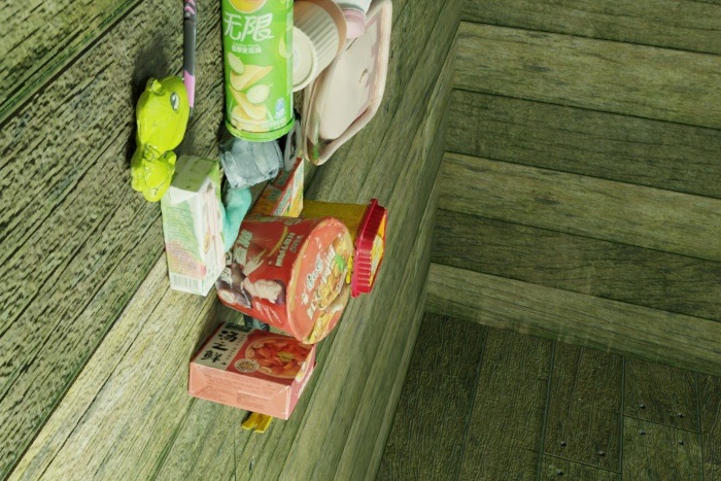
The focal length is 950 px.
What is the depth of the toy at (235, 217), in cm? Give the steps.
Opposite edges: (237, 188), (229, 250)
Physical size across the view ≈ 6.5 cm
Size in the image = sqrt((237 - 229)^2 + (250 - 188)^2) = 63 px
Depth = focal length * physical size / size in the image = 950 * 6.5 / 63 = 98.0 cm
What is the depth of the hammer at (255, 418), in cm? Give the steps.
Opposite edges: (258, 321), (255, 432)
Physical size across the view ≈ 14.3 cm
Size in the image = sqrt((258 - 255)^2 + (432 - 321)^2) = 111 px
Depth = focal length * physical size / size in the image = 950 * 14.3 / 111 = 122.4 cm
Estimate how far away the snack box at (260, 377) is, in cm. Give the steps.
Opposite edges: (195, 354), (307, 384)
Physical size across the view ≈ 12.7 cm
Size in the image = sqrt((307 - 195)^2 + (384 - 354)^2) = 116 px
Depth = focal length * physical size / size in the image = 950 * 12.7 / 116 = 104.0 cm
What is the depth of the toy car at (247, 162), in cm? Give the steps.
Opposite edges: (219, 160), (283, 160)
Physical size across the view ≈ 6.7 cm
Size in the image = 283 - 219 = 64 px
Depth = focal length * physical size / size in the image = 950 * 6.7 / 64 = 99.5 cm
